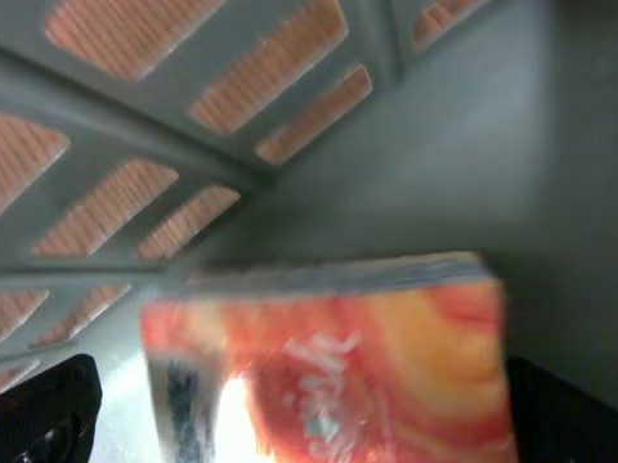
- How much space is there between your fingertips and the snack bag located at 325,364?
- 2.5 centimetres
